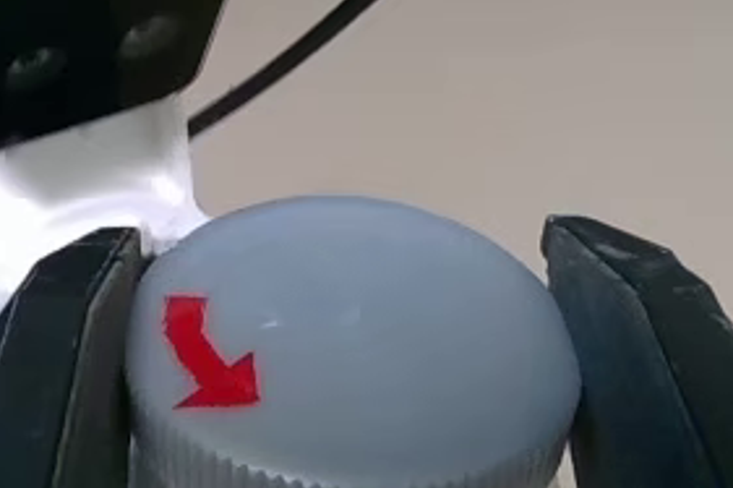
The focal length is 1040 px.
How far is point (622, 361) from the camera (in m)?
0.101
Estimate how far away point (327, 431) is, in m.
0.098
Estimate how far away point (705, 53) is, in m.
0.563
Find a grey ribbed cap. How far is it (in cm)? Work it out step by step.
Pixel: (356, 343)
Edges: (129, 362), (577, 391)
Apparent span = √((577 - 129)² + (391 - 362)²) = 449 px
Real span ≈ 4.6 cm
Depth = focal length × real span / apparent span = 1040 × 4.6 / 449 = 10.7 cm
